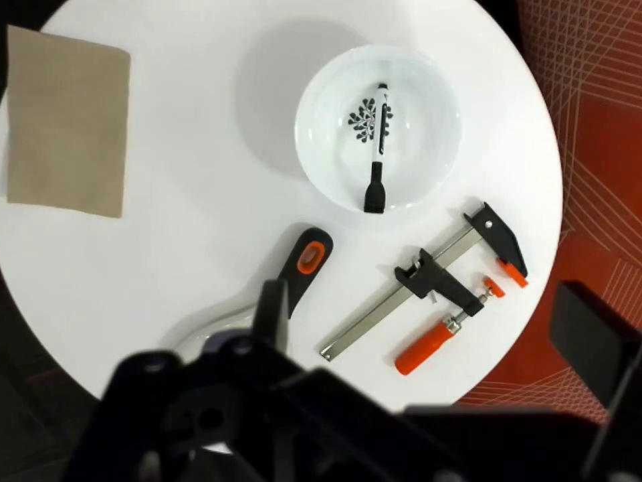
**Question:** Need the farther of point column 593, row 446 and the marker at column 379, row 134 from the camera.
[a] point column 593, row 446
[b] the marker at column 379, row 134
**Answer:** [b]

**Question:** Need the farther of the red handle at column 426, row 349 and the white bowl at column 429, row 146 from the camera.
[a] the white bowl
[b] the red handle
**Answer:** [b]

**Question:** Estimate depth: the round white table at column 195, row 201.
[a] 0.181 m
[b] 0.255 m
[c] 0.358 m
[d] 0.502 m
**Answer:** [d]

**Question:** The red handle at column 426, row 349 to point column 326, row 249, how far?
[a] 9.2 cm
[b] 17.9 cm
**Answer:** [b]

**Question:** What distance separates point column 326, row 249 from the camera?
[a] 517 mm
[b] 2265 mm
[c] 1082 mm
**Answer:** [a]

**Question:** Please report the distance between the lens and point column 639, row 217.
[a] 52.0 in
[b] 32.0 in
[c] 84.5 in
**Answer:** [b]

